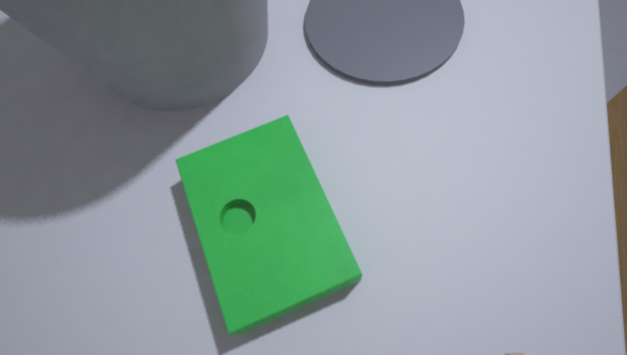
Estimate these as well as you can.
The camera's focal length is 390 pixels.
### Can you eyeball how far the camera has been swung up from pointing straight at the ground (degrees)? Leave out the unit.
23

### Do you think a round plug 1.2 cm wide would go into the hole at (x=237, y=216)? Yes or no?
Yes.

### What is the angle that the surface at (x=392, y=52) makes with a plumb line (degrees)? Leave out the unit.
90

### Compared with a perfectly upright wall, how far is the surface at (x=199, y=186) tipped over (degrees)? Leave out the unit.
90

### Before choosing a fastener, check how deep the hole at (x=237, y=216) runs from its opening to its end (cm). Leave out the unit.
0.6

